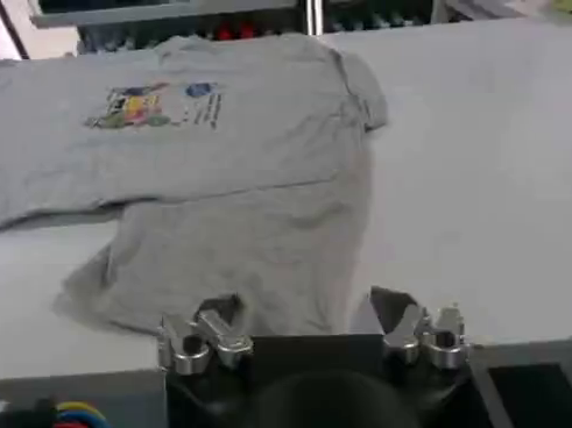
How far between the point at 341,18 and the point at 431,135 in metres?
1.299

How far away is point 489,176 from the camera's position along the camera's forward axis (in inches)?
12.72

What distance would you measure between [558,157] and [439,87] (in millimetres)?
172

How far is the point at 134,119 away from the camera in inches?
18.18

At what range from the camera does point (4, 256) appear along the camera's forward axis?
0.300 meters

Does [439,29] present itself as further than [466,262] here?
Yes

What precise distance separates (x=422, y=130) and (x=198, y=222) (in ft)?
0.787

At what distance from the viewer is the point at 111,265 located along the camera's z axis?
273mm

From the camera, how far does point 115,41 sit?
4.834 ft

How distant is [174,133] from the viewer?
42.6cm

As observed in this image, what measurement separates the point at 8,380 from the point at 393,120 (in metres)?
0.385

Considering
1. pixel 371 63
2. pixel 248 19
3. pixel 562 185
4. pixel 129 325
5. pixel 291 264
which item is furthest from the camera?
pixel 248 19

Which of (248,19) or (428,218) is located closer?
(428,218)

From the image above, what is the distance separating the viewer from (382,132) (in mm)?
392

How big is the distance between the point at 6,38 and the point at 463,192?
7.818 ft

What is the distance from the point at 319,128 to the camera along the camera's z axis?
0.408m

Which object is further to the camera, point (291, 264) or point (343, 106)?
point (343, 106)

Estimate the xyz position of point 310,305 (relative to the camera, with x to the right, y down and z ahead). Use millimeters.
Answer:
(15, 57, 239)

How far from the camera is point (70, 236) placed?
1.021 feet

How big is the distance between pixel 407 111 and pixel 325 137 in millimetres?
105

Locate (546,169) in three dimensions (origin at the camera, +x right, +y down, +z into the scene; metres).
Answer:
(0.225, -0.039, 0.324)

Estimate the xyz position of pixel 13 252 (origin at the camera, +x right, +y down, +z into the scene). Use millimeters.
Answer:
(-211, 30, 302)

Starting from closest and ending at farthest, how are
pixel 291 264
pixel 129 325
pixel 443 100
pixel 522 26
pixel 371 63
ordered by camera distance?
pixel 129 325
pixel 291 264
pixel 443 100
pixel 371 63
pixel 522 26
